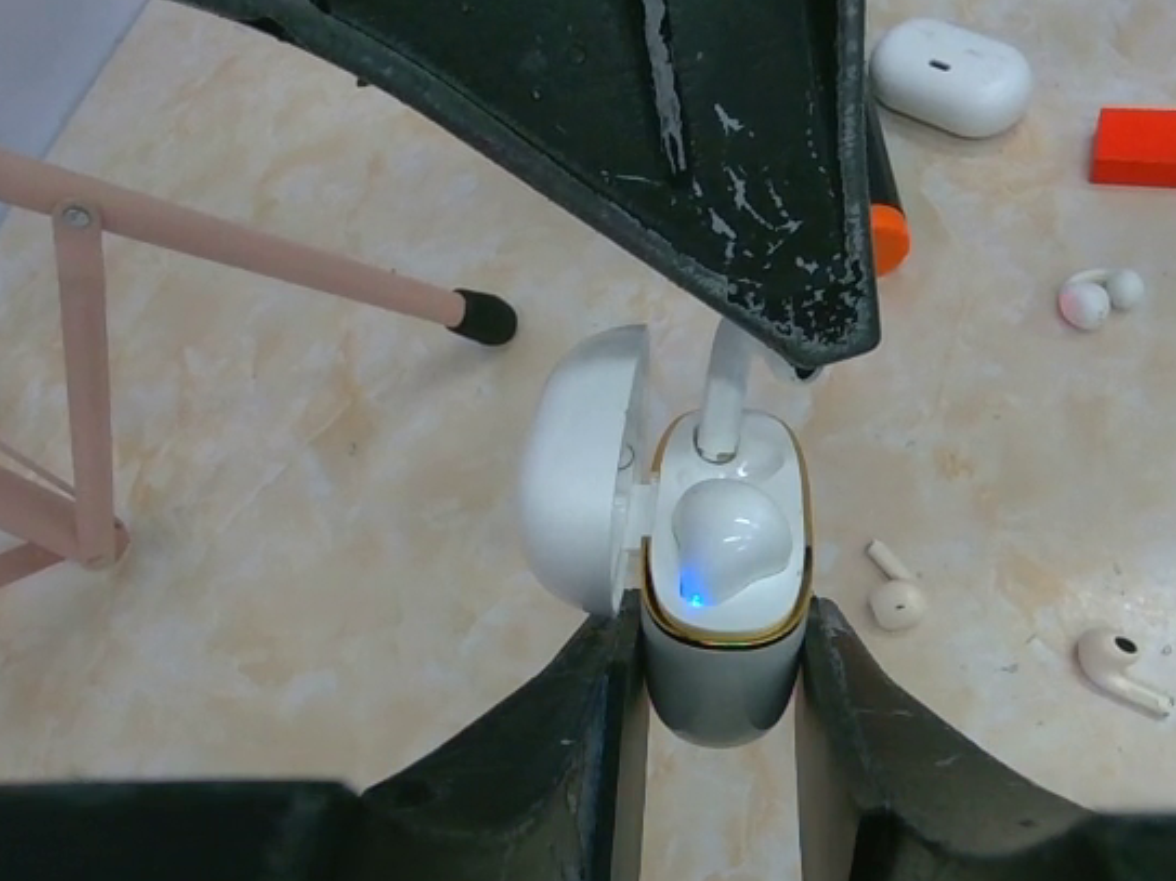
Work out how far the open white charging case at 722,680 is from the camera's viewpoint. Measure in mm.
119
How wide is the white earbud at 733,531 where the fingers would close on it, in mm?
15
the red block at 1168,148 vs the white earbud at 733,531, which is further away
red block
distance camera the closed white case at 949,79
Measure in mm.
357
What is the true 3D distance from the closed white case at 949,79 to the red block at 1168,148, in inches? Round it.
3
